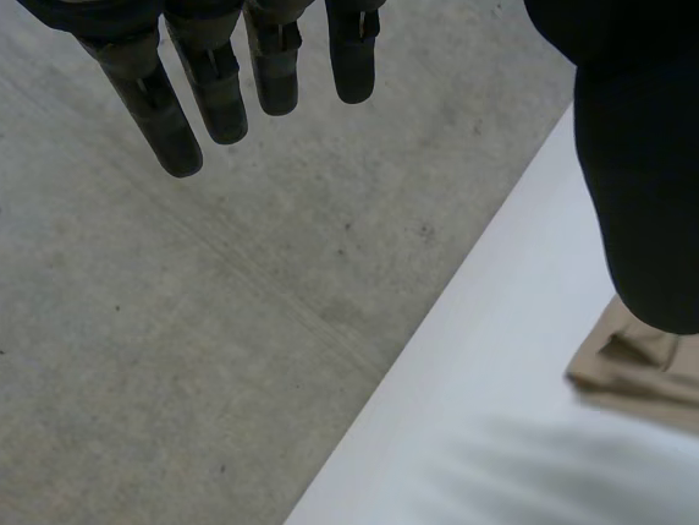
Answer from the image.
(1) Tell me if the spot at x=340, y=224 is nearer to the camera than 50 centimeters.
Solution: No.
